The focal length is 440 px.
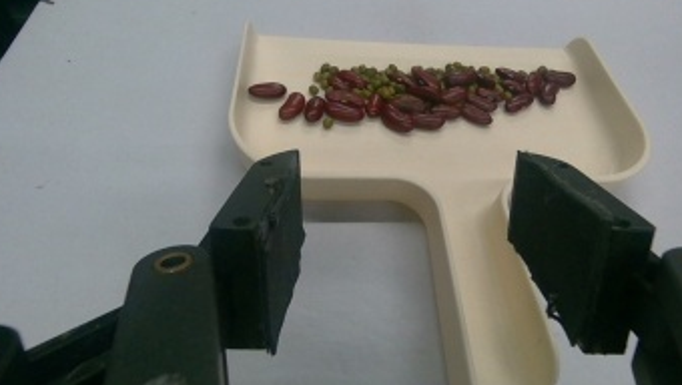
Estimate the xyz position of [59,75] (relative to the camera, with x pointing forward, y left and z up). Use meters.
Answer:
(0.202, 0.129, 0.054)

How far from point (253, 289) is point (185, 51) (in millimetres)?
179

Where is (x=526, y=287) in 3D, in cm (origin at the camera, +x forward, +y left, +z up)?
(14.9, -6.4, -3.3)

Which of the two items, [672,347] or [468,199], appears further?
[468,199]

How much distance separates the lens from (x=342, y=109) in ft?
0.623

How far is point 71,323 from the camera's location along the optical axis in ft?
0.451

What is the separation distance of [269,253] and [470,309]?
0.095 metres

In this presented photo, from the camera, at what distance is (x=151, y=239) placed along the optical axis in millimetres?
155

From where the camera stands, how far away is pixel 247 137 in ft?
0.606

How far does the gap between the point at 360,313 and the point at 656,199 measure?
5.43 inches

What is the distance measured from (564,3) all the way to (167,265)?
296 mm

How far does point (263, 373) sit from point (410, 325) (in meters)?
0.048

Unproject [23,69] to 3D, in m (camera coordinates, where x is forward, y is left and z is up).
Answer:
(0.203, 0.146, 0.057)

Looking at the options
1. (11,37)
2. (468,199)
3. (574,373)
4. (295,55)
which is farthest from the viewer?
(11,37)

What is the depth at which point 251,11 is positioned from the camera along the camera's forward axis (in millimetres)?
242

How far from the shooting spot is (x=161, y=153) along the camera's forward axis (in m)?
0.178

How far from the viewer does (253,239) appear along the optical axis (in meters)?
0.071

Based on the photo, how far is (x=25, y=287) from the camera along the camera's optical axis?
5.65 inches

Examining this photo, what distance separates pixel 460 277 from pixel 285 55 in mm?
139

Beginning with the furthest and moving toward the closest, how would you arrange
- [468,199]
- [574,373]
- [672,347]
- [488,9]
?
1. [488,9]
2. [468,199]
3. [574,373]
4. [672,347]

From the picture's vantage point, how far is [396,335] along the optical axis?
14.0 centimetres

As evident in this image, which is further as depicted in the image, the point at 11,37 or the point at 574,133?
the point at 11,37

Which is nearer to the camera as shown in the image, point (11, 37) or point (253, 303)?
point (253, 303)
